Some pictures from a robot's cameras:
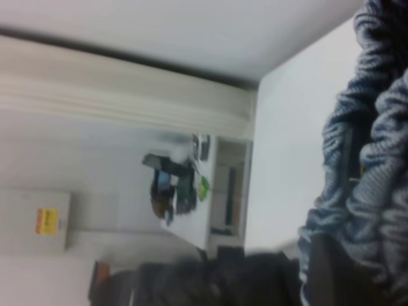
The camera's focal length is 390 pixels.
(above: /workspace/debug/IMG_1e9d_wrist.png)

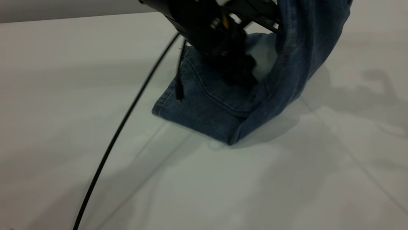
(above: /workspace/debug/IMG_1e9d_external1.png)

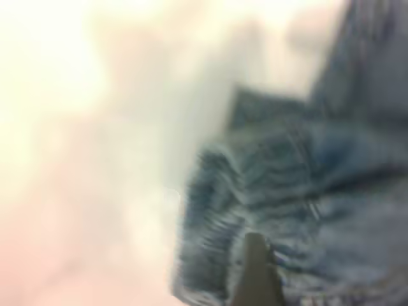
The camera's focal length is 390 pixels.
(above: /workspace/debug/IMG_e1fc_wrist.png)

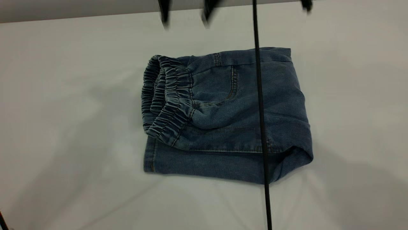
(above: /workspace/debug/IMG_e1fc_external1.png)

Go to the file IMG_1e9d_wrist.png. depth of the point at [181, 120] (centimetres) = 108.3
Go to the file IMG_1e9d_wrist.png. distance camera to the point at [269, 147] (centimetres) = 88.8
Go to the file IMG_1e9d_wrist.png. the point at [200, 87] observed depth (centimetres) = 106.1
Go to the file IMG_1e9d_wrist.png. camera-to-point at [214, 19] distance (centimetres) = 78.2
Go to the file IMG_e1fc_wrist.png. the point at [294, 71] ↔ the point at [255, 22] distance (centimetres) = 4.1
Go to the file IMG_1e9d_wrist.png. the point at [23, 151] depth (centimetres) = 306.5
